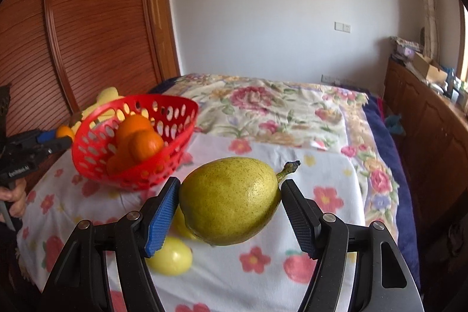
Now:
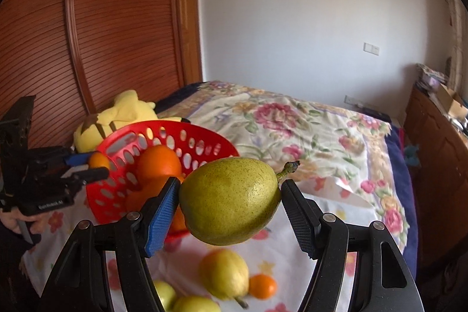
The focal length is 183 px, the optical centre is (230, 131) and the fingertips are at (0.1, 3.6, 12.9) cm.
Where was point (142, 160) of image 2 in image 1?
[120, 131]
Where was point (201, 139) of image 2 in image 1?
[171, 106]
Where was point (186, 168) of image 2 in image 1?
[160, 134]
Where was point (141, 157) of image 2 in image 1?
[119, 129]
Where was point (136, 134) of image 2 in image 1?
[115, 110]
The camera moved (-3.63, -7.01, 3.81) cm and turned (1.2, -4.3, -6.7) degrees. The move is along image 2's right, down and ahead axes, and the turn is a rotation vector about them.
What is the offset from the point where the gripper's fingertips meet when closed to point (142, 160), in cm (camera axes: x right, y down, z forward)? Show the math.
In image 1: (120, 131)
Lens distortion: too large to triangulate
Depth by eye: about 27.2 cm
Right of the camera: about -14.4 cm
Down from the camera: about 4.8 cm
Offset = (right, down, depth) - fingertips = (-14.4, 4.8, 27.2) - (0.1, 3.6, 12.9) = (-14.5, 1.2, 14.3) cm
Between the fingers? no
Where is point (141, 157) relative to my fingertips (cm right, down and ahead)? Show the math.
In image 1: (119, 129)
Lens distortion: too large to triangulate
Depth by eye: about 27.9 cm
Right of the camera: about -14.9 cm
Down from the camera: about 4.4 cm
Offset = (right, down, depth) - fingertips = (-14.9, 4.4, 27.9) - (0.1, 3.6, 12.9) = (-15.0, 0.8, 15.0) cm
Between the fingers? no
